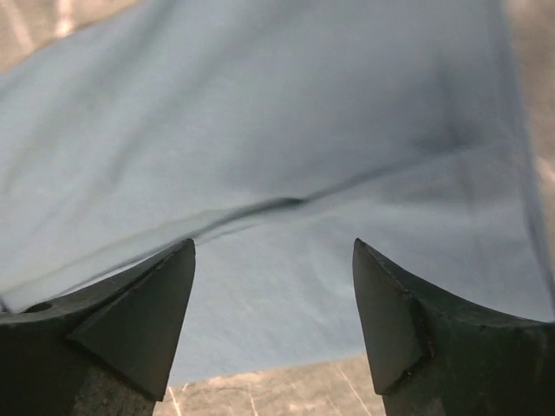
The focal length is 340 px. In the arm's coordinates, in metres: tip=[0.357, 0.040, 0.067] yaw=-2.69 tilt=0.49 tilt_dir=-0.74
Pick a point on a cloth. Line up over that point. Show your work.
Cloth: at (274, 132)
Spot straight below the gripper: (295, 199)
Offset right in the image ≈ -0.011 m
Offset up in the image ≈ 0.039 m
Image right, in the arm's axes = (cos(yaw), sin(yaw)) = (cos(-2.69), sin(-2.69)) = (-0.900, -0.436)
Image up, in the arm's axes = (-sin(yaw), cos(yaw)) = (0.436, -0.900)
Move = offset right × image right + offset up × image up = -0.011 × (-0.900, -0.436) + 0.039 × (0.436, -0.900) = (0.027, -0.030) m
Target = tip + move = (0.357, 0.040) + (0.027, -0.030) = (0.384, 0.010) m
Length of the move = √(0.027² + (-0.030)²) = 0.040 m
Already lined up (within 0.02 m)? 0.040 ≥ 0.02, so no
